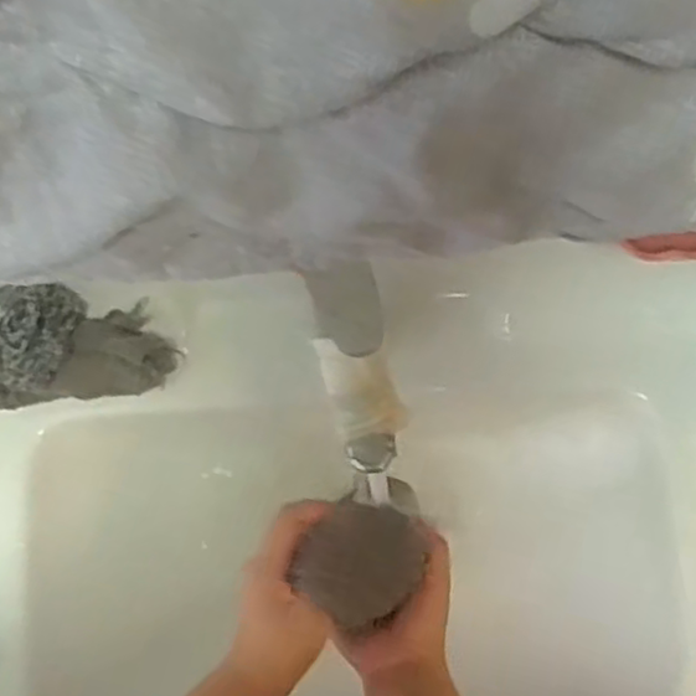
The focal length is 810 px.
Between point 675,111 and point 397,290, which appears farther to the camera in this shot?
point 397,290

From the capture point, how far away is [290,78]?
24.6cm

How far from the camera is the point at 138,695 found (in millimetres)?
668

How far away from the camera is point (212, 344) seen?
70.9cm

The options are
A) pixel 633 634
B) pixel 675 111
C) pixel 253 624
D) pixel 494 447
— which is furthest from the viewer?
pixel 494 447

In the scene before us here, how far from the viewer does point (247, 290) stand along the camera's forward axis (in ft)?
2.313

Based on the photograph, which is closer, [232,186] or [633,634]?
[232,186]

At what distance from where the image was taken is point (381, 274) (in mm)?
714

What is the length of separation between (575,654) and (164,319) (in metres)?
0.449

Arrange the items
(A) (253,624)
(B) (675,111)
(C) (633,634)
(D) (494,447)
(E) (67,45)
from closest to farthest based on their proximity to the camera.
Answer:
(E) (67,45), (B) (675,111), (A) (253,624), (C) (633,634), (D) (494,447)

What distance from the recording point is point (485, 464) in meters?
0.713

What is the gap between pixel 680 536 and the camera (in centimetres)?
64.0

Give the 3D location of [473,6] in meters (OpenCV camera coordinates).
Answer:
(0.032, -0.085, 0.213)

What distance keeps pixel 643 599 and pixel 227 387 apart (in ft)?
1.309

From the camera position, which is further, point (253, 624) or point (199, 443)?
point (199, 443)

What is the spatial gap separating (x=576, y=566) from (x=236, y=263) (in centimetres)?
42.2

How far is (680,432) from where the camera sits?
2.136 feet

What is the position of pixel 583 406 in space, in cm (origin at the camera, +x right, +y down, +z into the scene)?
(20.4, 5.2, 68.5)

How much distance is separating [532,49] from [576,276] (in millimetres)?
454

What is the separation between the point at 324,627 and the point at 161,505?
0.878ft

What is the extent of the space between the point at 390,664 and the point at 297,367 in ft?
0.933

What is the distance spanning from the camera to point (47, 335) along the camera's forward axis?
650 millimetres

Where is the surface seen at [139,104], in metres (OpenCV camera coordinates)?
(-0.066, -0.077, 0.275)
